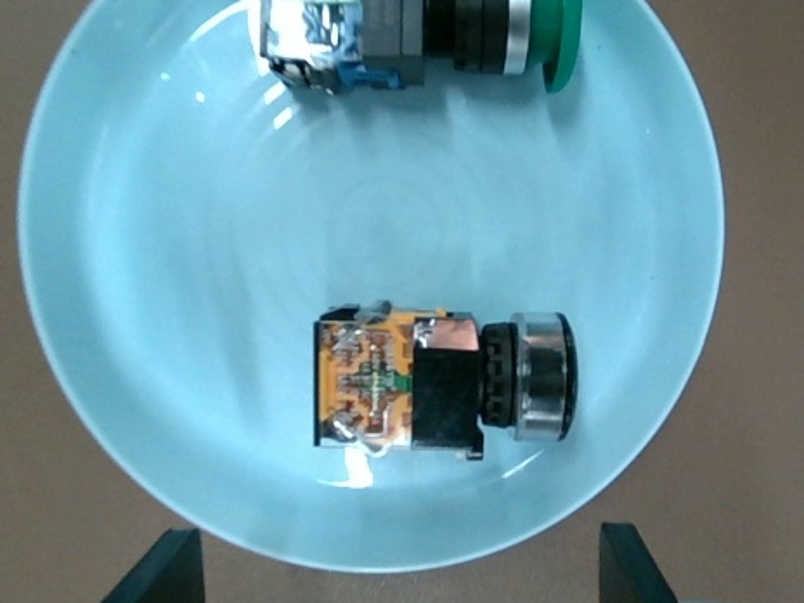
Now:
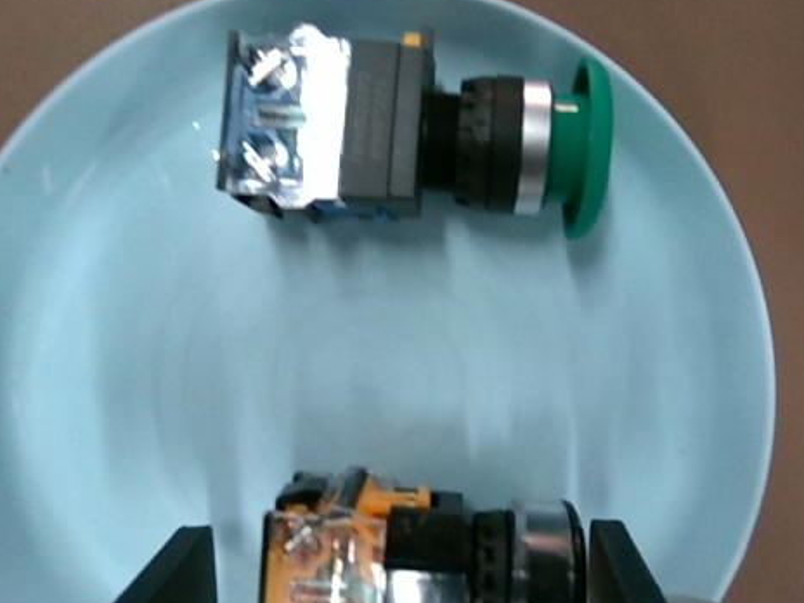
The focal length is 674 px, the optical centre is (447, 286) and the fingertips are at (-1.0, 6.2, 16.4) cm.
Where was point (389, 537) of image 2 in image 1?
[415, 339]
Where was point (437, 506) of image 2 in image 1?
[453, 318]
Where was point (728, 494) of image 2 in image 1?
[684, 311]
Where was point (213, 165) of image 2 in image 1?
[252, 39]
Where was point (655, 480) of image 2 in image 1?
[625, 304]
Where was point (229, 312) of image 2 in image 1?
[266, 173]
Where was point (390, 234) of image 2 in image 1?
[399, 102]
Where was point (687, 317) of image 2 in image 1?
[651, 164]
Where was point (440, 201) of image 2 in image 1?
[441, 68]
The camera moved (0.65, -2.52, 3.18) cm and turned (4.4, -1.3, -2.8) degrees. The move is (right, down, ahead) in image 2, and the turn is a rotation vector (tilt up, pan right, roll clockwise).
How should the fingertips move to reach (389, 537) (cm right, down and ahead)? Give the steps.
Match in image 1: (415, 339)
Lens distortion: small
Corrected for the turn = (415, 339) rotated by (-4.4, 1.3, 2.8) degrees = (426, 390)
Parallax in y = 390 - 537 = -147 px
Pixels from centre = 390 - 286 = 104 px
Depth = (focal length * move down - pixels from centre * move ahead) / parallax = (674 * (-2.52) - 104 * 3.18) / (-147) = (-1698.48 - 330.72) / (-147) = -2029.2 / (-147) = 13.8 cm
Right of the camera = (x - centre x) * depth / focal length = (389 - 447) * 13.8 / 674 = -1.2 cm
Down from the camera = (y - centre y) * depth / focal length = (537 - 286) * 13.8 / 674 = 5.1 cm
From the fingertips = (right, down, depth) - fingertips = (-1.2, 5.1, 13.8) - (-1.0, 6.2, 16.4) = (-0.2, -1.1, -2.6) cm
Between the fingers? maybe
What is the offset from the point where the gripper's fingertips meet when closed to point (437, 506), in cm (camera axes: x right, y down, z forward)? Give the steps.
Match in image 1: (453, 318)
Lens distortion: small
Corrected for the turn = (453, 318) rotated by (-4.4, 1.3, 2.8) degrees = (466, 371)
Parallax in y = 371 - 506 = -135 px
Pixels from centre = 371 - 286 = 85 px
Depth = (focal length * move down - pixels from centre * move ahead) / parallax = (674 * (-2.52) - 85 * 3.18) / (-135) = (-1698.48 - 270.3) / (-135) = -1968.78 / (-135) = 14.6 cm
Right of the camera = (x - centre x) * depth / focal length = (437 - 447) * 14.6 / 674 = -0.2 cm
Down from the camera = (y - centre y) * depth / focal length = (506 - 286) * 14.6 / 674 = 4.8 cm
From the fingertips = (right, down, depth) - fingertips = (-0.2, 4.8, 14.6) - (-1.0, 6.2, 16.4) = (0.8, -1.4, -1.8) cm
Between the fingers? maybe
